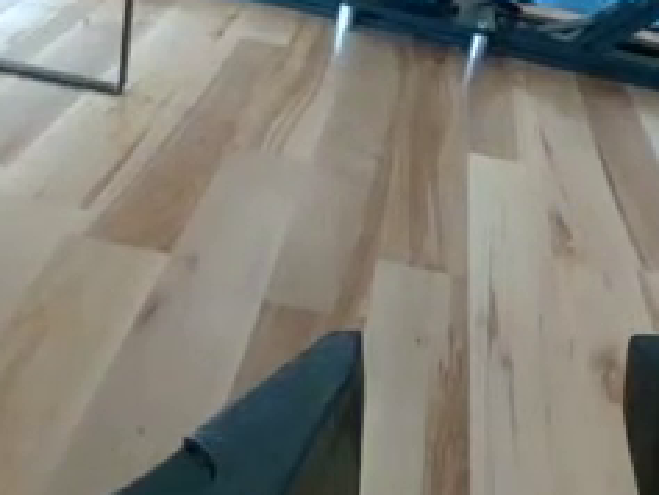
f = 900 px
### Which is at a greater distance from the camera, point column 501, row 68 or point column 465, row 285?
point column 501, row 68

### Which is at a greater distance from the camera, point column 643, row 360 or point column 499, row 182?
point column 499, row 182

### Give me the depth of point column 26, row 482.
287 millimeters

